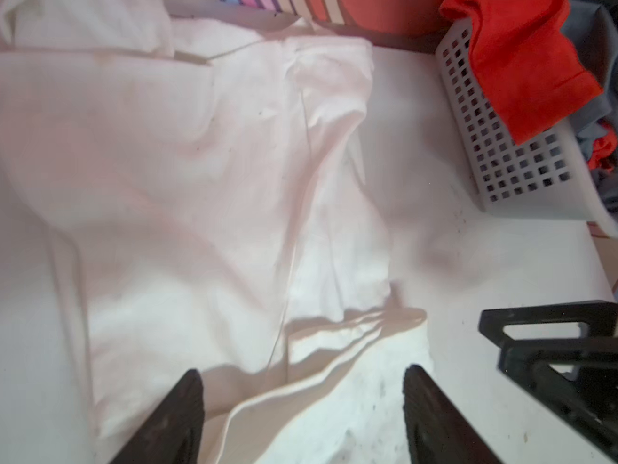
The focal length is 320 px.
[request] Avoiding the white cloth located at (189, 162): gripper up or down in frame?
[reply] down
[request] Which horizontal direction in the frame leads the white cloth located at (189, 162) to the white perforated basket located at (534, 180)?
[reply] right
